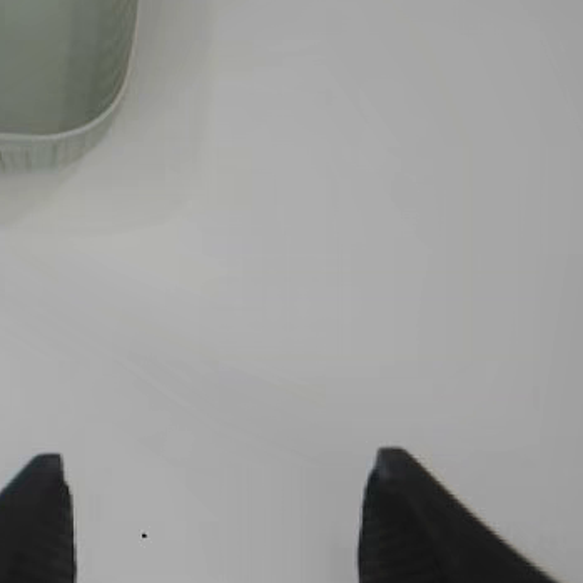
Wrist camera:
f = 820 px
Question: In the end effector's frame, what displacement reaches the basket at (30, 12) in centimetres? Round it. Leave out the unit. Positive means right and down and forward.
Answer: (-9, -3, 34)

